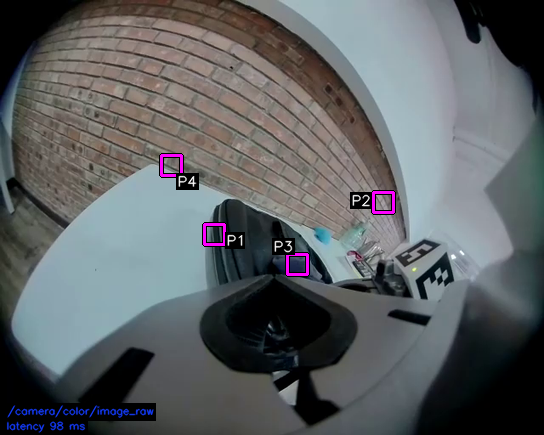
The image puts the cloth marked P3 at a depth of 175 millimetres.
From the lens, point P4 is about 411 millimetres away.
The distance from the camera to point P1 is 183 millimetres.
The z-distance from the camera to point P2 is 938 millimetres.
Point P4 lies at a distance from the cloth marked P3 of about 559 millimetres.
